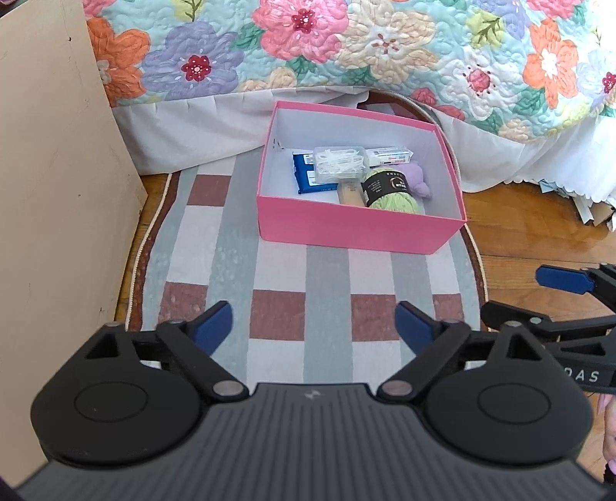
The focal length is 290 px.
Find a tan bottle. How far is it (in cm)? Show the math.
Pixel: (350, 192)
Opposite edges: (338, 196), (362, 191)
Apparent size = sqrt((362 - 338)^2 + (196 - 191)^2) = 25 px
Physical size ≈ 4.0 cm
Depth = focal length * physical size / apparent size = 290 * 4.0 / 25 = 46.4 cm
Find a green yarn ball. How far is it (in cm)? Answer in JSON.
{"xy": [389, 190], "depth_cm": 40.8}
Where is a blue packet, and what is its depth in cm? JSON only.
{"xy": [308, 177], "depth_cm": 47.4}
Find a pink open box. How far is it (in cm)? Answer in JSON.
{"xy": [357, 227], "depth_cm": 38.0}
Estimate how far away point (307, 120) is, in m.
0.461
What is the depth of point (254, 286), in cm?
38.6
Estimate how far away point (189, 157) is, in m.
0.460
